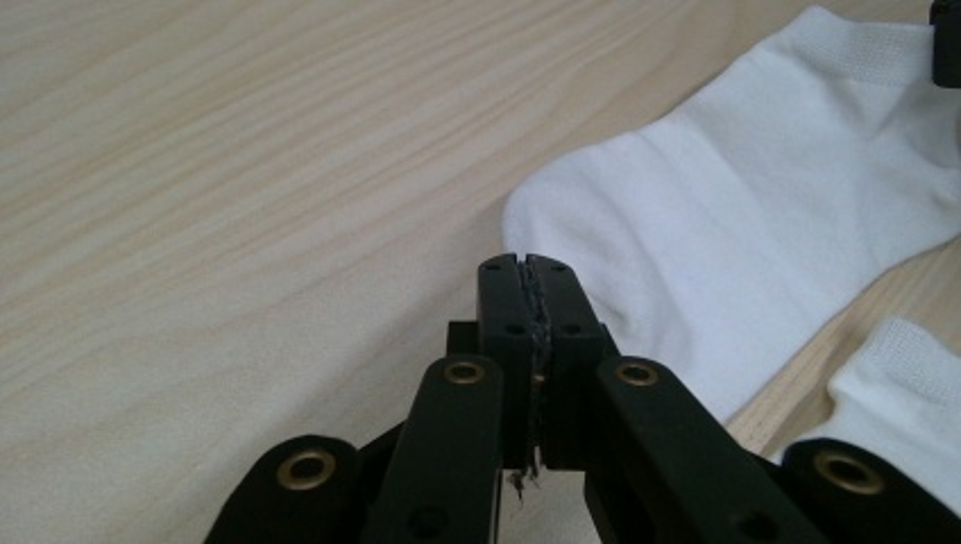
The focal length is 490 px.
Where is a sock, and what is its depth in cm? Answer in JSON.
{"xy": [726, 221], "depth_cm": 15.7}
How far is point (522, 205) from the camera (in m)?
0.128
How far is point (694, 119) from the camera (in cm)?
17.4
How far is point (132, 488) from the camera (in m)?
0.105
